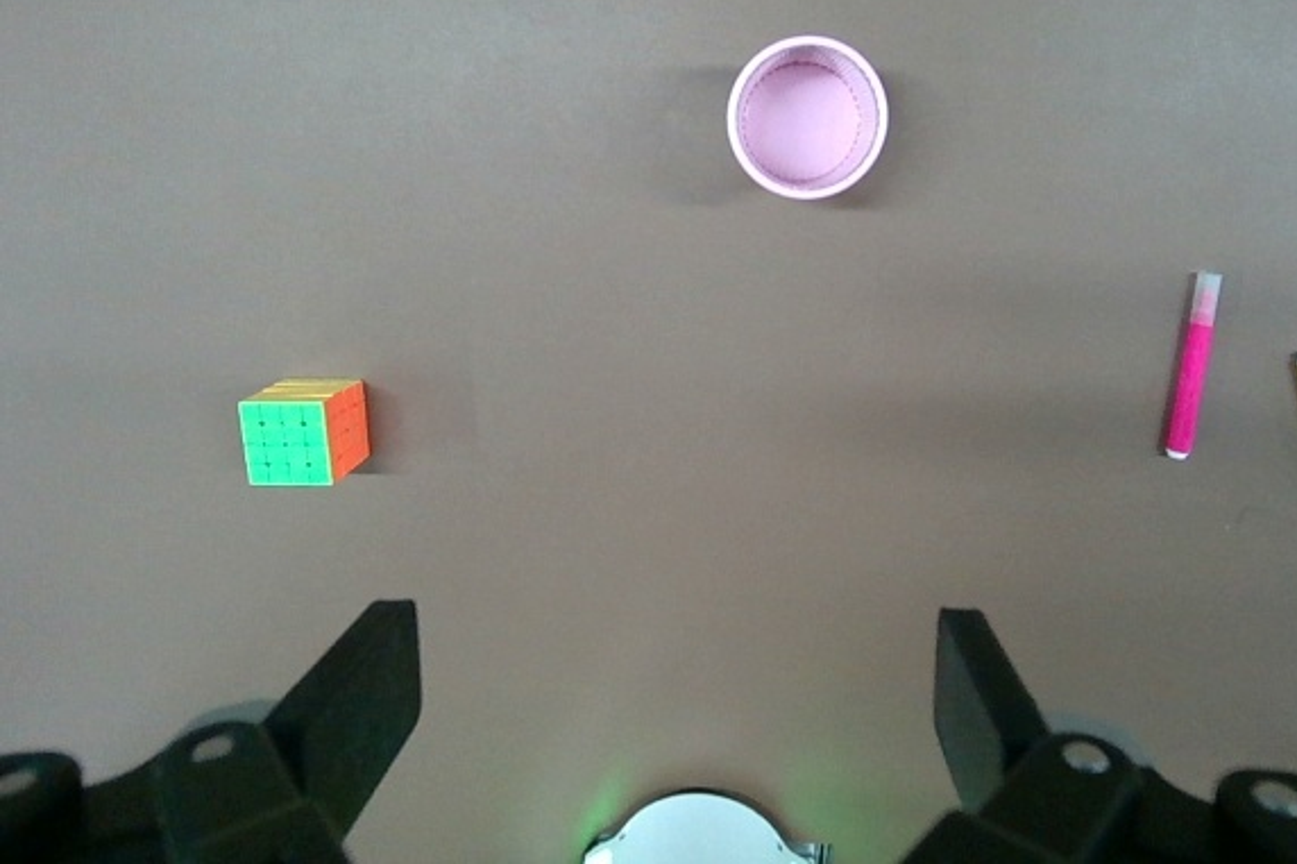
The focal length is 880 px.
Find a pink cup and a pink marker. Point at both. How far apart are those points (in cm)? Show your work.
Pink cup: at (810, 121), depth ≈ 57.8 cm
Pink marker: at (1191, 366), depth ≈ 60.4 cm
Offset across the image ≈ 31.1 cm
Depth offset = 60.4 - 57.8 = 2.6 cm
Distance = sqrt(offset across the image^2 + depth offset^2) = sqrt(31.1^2 + 2.6^2) = 31.2 cm
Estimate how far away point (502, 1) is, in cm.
57.8
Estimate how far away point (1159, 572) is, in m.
0.640
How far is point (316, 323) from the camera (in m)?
0.626
